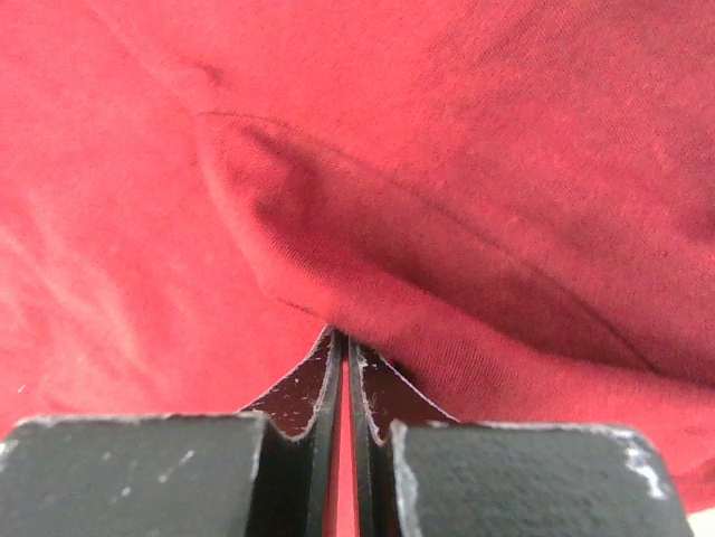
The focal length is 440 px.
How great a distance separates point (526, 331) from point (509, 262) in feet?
0.086

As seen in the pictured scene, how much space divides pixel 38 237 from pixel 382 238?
0.125 metres

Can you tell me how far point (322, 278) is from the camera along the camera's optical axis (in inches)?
5.42

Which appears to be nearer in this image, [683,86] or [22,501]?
[22,501]

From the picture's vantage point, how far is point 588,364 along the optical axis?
0.147m

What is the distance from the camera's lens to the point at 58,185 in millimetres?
148

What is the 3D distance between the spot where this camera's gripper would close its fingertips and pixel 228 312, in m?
0.045

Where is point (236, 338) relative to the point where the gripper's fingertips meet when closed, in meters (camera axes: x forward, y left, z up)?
(0.015, 0.042, -0.005)

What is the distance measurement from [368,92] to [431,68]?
1.9 centimetres

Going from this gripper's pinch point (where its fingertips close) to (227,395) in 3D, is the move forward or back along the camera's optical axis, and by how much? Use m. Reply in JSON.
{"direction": "forward", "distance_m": 0.026}

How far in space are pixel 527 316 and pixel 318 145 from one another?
86 mm

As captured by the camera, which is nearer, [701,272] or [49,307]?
[701,272]

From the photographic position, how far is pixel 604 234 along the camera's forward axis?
13.0 cm

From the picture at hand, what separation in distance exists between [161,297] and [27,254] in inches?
2.06

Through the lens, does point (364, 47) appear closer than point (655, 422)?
Yes

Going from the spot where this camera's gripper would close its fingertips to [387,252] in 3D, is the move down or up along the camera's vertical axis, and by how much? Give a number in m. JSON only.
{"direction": "up", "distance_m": 0.027}

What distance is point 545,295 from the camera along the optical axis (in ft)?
0.458

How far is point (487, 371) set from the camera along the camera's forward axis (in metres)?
0.142

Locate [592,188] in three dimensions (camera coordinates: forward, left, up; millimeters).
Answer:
(126, -68, 24)

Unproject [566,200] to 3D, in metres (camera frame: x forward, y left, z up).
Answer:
(0.128, -0.061, 0.021)

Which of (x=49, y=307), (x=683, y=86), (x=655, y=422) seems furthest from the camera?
(x=49, y=307)

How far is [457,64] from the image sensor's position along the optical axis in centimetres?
11.9

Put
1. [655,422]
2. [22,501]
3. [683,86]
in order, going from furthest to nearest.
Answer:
[655,422] → [683,86] → [22,501]

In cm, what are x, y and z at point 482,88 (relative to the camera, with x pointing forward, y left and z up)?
(12.1, -3.5, 5.1)

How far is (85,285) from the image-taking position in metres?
0.162

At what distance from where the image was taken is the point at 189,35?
0.124 meters
